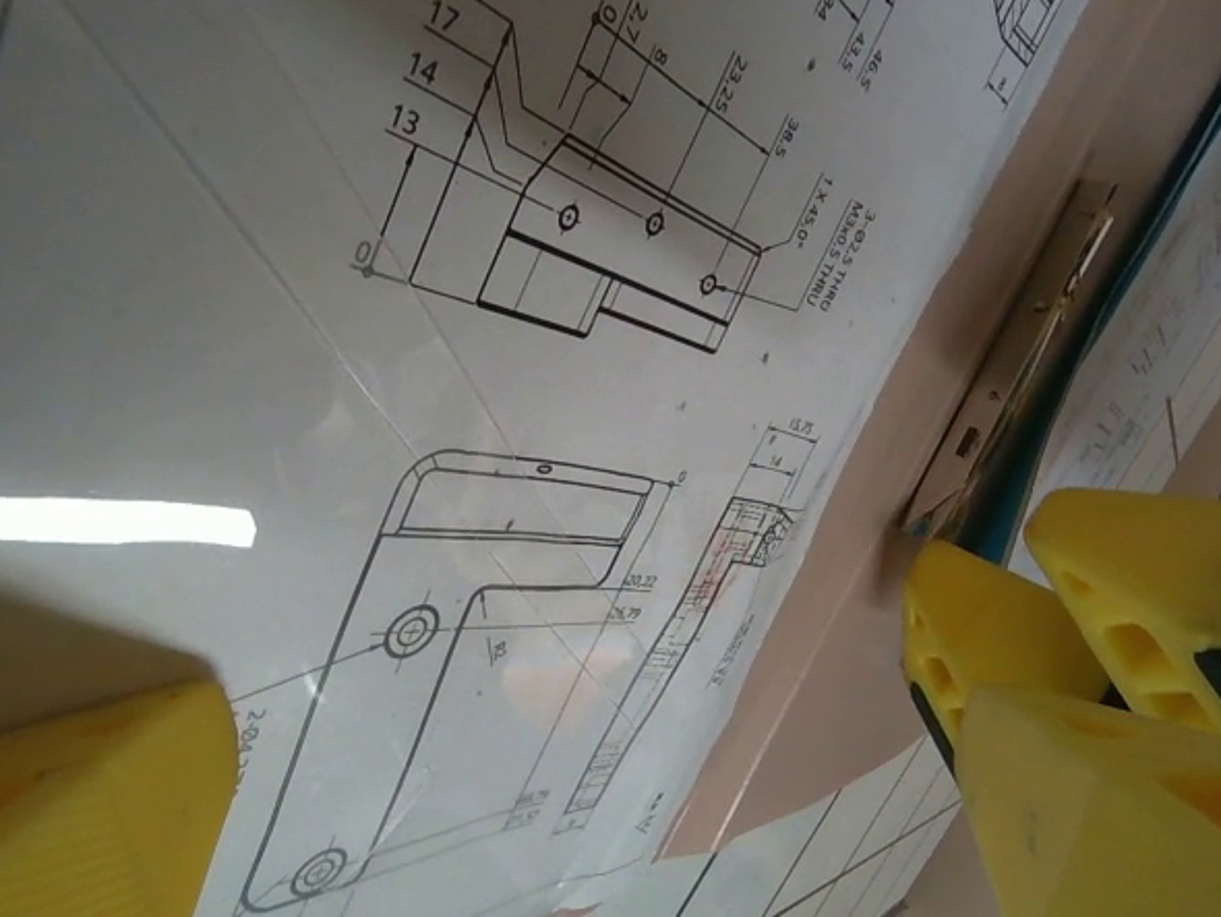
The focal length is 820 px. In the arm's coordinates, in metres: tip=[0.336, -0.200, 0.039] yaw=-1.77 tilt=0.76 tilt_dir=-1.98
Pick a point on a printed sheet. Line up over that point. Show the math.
Printed sheet: at (299, 400)
Going straight down, the gripper lands at: (457, 597)
Gap right in the picture ≈ -0.015 m
Gap up in the picture ≈ 0.038 m
Picture right, in the arm's axes = (cos(yaw), sin(yaw)) = (cos(-1.77), sin(-1.77)) = (-0.198, -0.980)
Picture up, in the arm's axes = (-sin(yaw), cos(yaw)) = (0.980, -0.198)
Move = gap right × picture right + gap up × picture up = -0.015 × (-0.198, -0.980) + 0.038 × (0.980, -0.198) = (0.040, 0.007) m
Goal = tip + move = (0.336, -0.200) + (0.040, 0.007) = (0.376, -0.193) m
Length of the move = √(0.040² + 0.007²) = 0.041 m
Lined up to begin with (within 0.02 m)? 0.041 ≥ 0.02, so no
